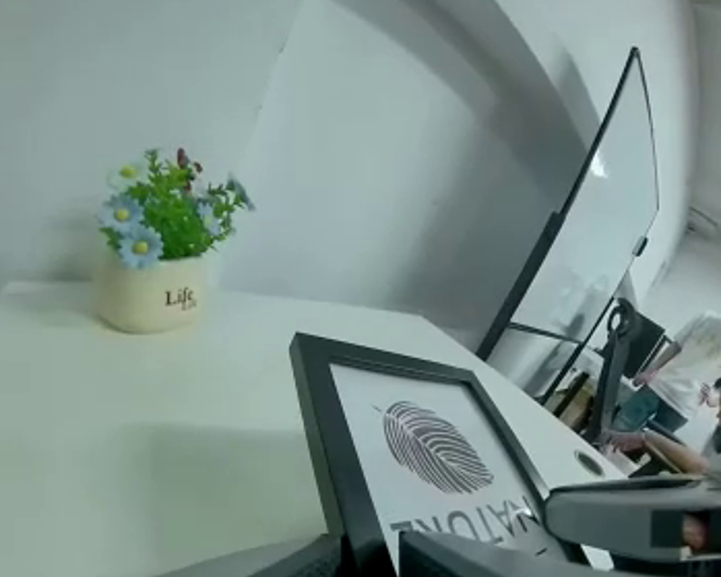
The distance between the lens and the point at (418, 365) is 18.5 cm.
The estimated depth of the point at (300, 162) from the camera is 66.0 cm.
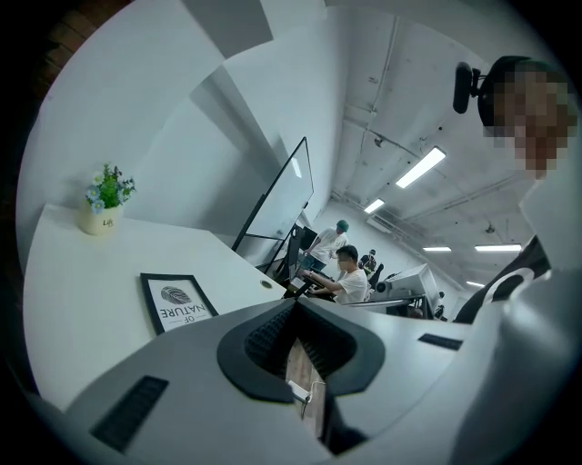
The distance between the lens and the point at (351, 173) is 336.0 cm.
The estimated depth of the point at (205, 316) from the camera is 25.0 cm.
